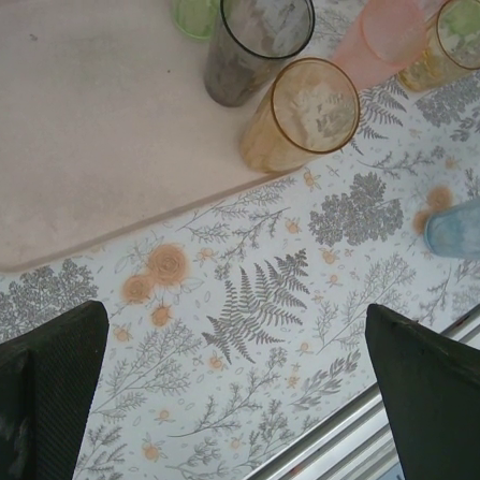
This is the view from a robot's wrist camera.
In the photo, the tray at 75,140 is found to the left of the gripper.
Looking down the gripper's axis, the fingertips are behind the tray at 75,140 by 30 centimetres.
